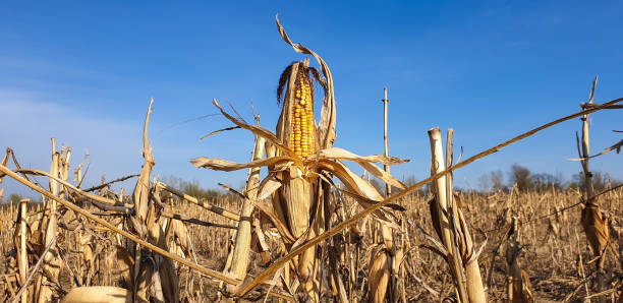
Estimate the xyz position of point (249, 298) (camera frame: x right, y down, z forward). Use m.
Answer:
(-0.20, 0.47, 1.19)

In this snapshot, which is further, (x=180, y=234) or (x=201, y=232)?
(x=201, y=232)

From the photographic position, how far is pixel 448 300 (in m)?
1.53

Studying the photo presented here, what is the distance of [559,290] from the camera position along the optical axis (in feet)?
20.3

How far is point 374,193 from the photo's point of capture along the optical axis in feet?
5.33

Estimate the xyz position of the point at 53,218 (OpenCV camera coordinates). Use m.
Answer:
(-1.48, 0.38, 2.14)

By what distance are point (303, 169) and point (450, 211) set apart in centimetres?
64

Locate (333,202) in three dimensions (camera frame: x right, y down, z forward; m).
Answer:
(0.10, 0.24, 1.77)

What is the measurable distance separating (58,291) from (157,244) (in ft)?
3.99

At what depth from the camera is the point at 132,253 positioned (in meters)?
1.37

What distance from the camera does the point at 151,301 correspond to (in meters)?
1.34

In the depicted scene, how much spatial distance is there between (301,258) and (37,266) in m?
0.88

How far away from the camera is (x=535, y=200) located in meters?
17.4

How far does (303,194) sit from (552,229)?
8820 mm

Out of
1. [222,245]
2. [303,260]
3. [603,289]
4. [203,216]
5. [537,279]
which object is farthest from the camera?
[203,216]

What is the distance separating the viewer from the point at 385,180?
1594 mm

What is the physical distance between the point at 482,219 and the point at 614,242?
10.7 m

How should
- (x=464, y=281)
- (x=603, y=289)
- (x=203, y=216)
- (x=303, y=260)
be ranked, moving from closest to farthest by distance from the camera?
(x=464, y=281), (x=303, y=260), (x=603, y=289), (x=203, y=216)

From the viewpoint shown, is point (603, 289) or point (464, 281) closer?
point (464, 281)

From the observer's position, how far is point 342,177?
168cm

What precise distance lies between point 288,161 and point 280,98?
492 millimetres

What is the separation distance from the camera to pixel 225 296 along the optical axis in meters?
0.86

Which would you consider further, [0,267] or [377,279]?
[0,267]
